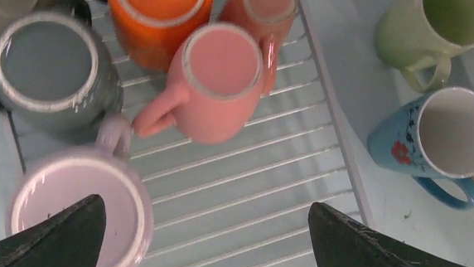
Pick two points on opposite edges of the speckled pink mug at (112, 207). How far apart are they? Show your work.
Physical size ≈ 9.2 cm
Endpoints: (44, 160), (151, 235)
Size in pixels = √((151 - 44)² + (235 - 160)²) = 131 px
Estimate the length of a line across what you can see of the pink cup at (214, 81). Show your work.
Physical size ≈ 10.0 cm
Endpoints: (182, 133), (246, 32)
Size in pixels = √((246 - 182)² + (133 - 32)²) = 120 px
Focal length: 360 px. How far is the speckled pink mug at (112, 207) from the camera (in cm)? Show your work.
Distance = focal length × physical size / size in pixels = 360 × 9.2 / 131 = 25.3 cm
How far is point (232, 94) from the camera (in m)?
0.250
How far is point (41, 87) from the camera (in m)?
0.251
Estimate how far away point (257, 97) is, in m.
0.277
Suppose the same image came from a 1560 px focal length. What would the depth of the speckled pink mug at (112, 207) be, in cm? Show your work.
Distance = focal length × physical size / size in pixels = 1560 × 9.2 / 131 = 109.6 cm
